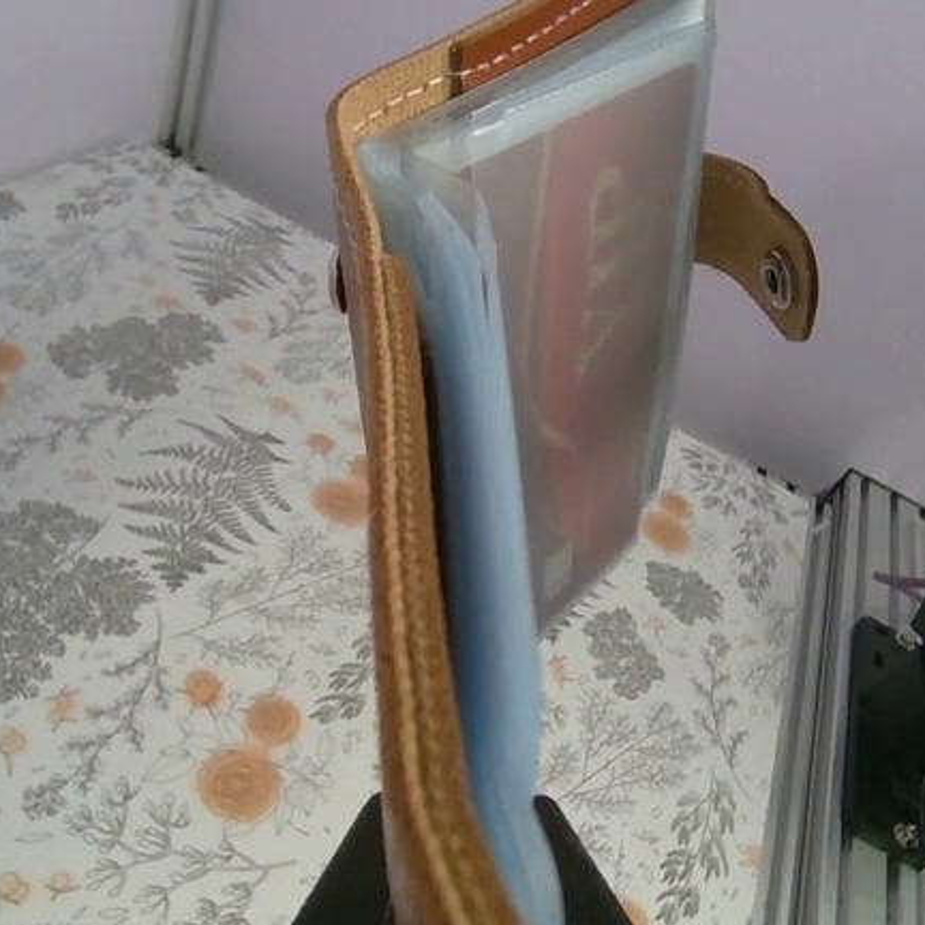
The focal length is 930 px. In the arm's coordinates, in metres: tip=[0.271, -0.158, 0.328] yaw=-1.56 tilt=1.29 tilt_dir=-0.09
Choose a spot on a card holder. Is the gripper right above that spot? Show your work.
Card holder: at (427, 833)
Where the gripper would land: below the image
Offset right in the image: about -0.012 m
Offset up in the image: about -0.015 m (measured in the arm's xy plane; from this camera angle, the point appears above the landing spot)
Image right, in the arm's axes = (cos(yaw), sin(yaw)) = (cos(-1.56), sin(-1.56)) = (0.011, -1.000)
Image up, in the arm's axes = (-sin(yaw), cos(yaw)) = (1.000, 0.011)
Move = offset right * image right + offset up * image up = -0.012 * (0.011, -1.000) + (-0.015) * (1.000, 0.011) = (-0.015, 0.012) m
Target = tip + move = (0.271, -0.158) + (-0.015, 0.012) = (0.256, -0.146) m
Length of the move = sqrt((-0.015)^2 + 0.012^2) = 0.019 m
Lined up (within 0.02 m)? 0.019 < 0.02, so yes
